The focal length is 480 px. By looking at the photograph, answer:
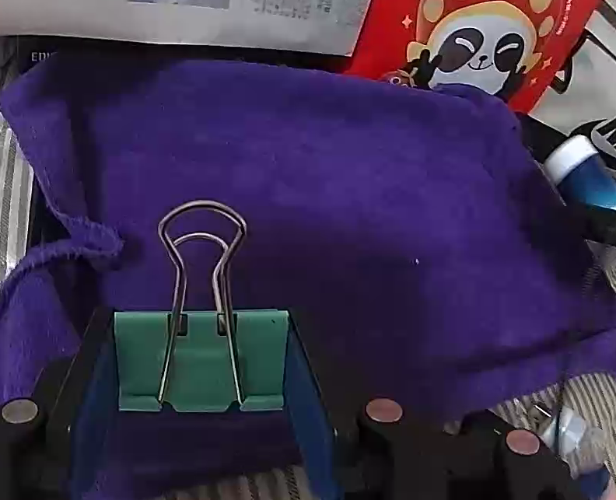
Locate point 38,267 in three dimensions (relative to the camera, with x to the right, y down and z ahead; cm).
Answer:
(-9.0, 0.8, 14.4)

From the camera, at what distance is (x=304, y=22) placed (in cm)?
25.8

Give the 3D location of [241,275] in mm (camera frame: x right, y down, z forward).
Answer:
(-30, 12, 217)

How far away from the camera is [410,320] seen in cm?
24.0

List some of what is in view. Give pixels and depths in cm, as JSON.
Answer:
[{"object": "purple towel", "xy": [285, 204], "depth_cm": 25.5}, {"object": "green binder clip", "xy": [201, 359], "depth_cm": 11.1}]

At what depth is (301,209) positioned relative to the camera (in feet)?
0.84

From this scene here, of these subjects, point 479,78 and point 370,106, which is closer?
point 370,106

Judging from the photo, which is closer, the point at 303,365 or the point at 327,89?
the point at 303,365

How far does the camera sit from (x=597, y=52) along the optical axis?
0.36m

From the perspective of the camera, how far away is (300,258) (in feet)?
0.78

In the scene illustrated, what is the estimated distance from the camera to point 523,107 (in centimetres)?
41.2

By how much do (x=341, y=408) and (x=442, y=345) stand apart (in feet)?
0.56

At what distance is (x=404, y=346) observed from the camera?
0.755 feet

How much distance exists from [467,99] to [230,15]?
20.0 centimetres

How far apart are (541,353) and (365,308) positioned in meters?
0.12

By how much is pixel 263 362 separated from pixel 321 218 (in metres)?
0.15

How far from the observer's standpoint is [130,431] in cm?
15.2

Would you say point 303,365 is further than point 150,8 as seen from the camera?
No
